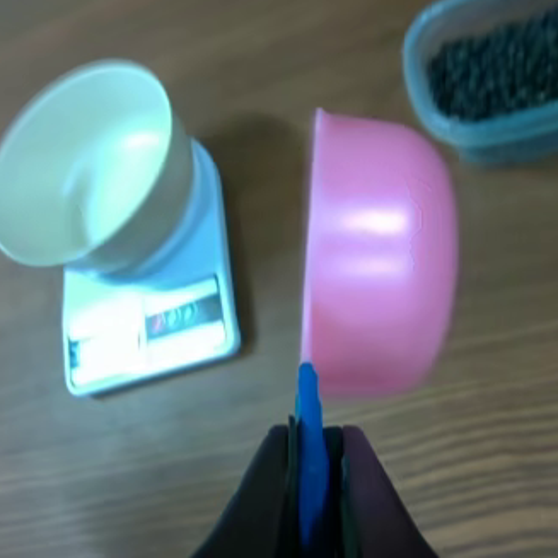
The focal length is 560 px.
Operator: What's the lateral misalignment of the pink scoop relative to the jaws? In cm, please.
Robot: right by 0.9
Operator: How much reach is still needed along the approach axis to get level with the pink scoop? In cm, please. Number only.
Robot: 3.0
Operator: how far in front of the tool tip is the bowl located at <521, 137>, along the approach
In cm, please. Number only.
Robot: 25.8
